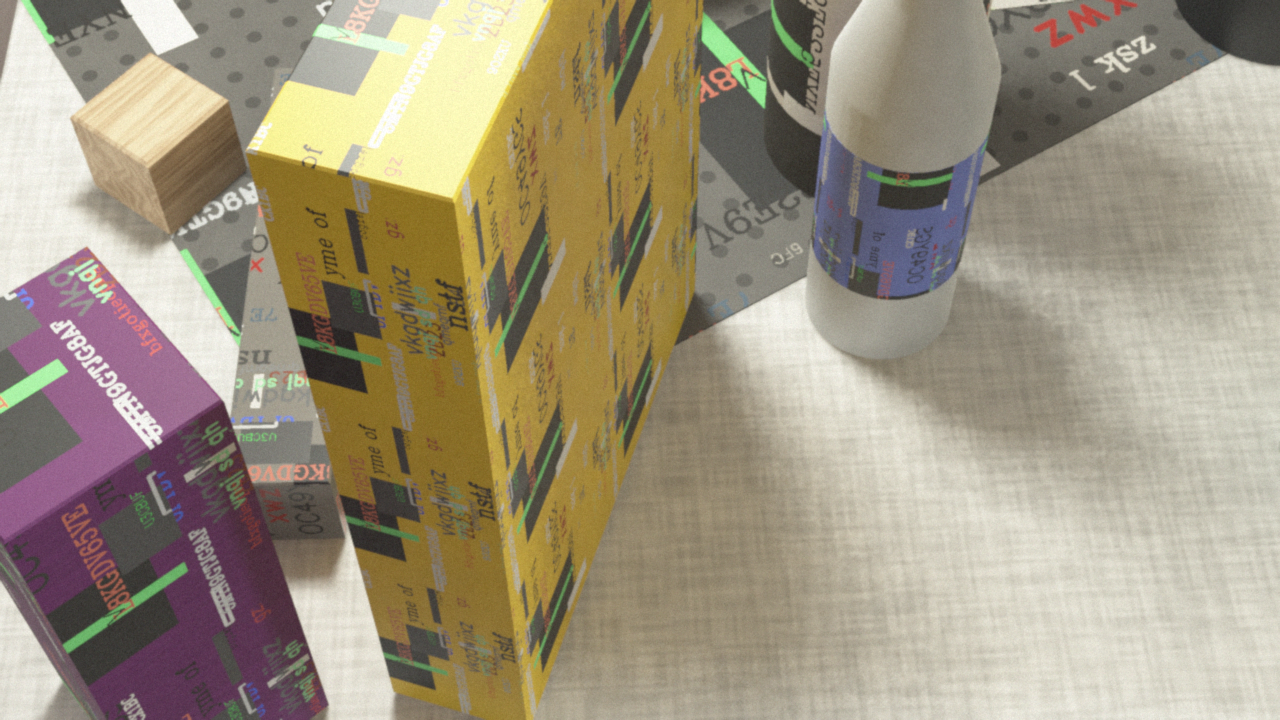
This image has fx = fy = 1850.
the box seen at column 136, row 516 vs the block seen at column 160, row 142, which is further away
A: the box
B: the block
B
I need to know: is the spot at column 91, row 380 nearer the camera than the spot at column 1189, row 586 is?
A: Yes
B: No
A
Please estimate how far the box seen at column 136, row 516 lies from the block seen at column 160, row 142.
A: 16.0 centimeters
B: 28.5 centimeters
B
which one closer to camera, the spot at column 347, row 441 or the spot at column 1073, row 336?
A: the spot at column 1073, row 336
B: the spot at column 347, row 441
B
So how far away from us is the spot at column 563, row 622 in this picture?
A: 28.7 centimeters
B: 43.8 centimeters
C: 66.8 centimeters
C
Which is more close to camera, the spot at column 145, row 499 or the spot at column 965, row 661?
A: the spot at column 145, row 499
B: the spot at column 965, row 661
A
